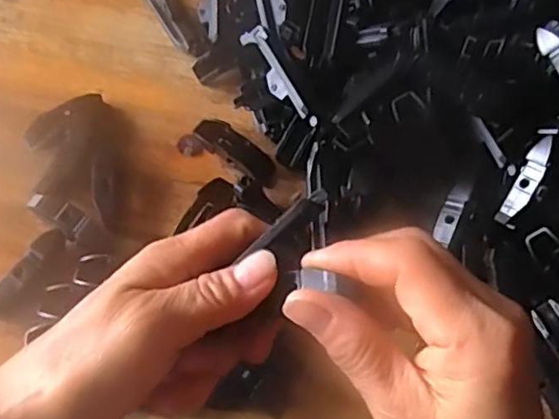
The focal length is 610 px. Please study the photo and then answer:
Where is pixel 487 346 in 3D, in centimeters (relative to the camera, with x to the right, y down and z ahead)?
(6.6, 4.3, 19.9)

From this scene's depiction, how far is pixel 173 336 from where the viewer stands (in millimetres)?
220

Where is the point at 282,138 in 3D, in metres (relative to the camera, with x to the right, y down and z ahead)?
(0.002, -0.042, 0.353)

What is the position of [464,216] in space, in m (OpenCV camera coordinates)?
(0.101, 0.003, 0.336)

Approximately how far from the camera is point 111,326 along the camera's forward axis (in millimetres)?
214

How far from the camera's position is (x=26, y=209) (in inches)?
12.96

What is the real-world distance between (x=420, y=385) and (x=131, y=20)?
0.299 meters

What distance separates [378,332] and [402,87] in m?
0.176

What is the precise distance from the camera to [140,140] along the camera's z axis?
35.4cm

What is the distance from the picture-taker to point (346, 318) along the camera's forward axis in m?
0.218

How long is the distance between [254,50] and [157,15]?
8.0cm

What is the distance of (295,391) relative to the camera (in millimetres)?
303

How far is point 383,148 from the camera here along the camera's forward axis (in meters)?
0.345

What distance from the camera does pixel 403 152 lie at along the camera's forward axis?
1.130ft

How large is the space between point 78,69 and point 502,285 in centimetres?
28.3

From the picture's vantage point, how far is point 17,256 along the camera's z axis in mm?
315

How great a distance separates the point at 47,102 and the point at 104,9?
0.082m
